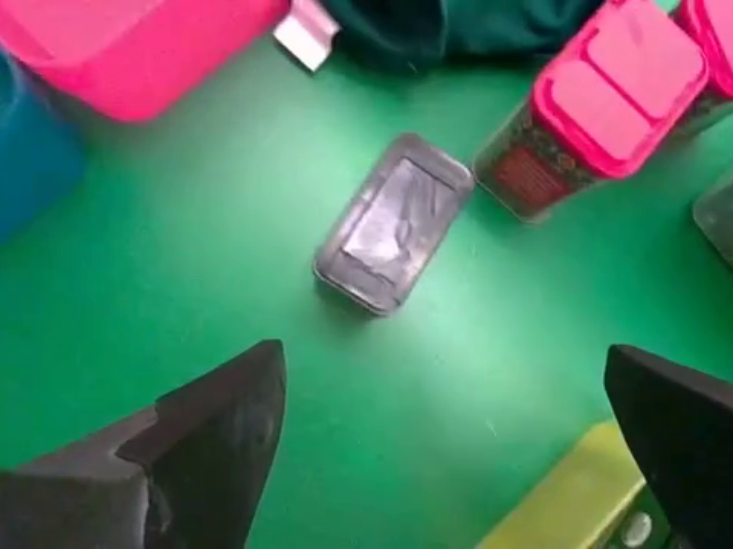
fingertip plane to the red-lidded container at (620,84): 93 mm
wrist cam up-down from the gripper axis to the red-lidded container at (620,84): up 58 mm
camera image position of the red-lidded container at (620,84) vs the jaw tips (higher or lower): higher
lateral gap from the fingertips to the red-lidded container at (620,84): right 66 mm
